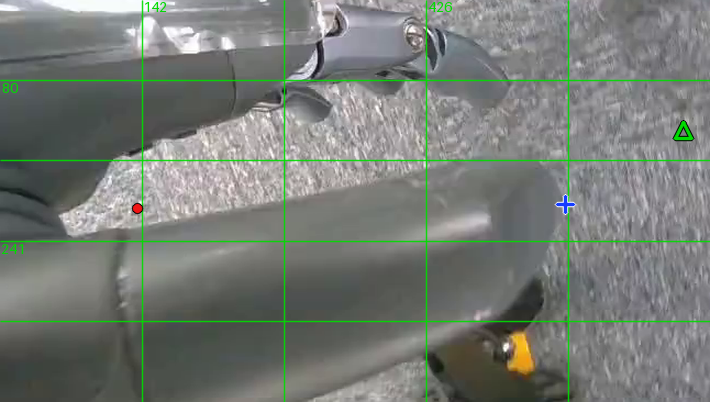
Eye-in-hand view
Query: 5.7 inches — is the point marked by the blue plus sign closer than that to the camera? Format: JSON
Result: {"result": false}
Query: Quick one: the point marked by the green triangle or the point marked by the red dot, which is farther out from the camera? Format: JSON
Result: {"result": "point marked by the red dot"}
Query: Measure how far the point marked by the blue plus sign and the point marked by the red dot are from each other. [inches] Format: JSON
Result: {"result_in": 9.1}
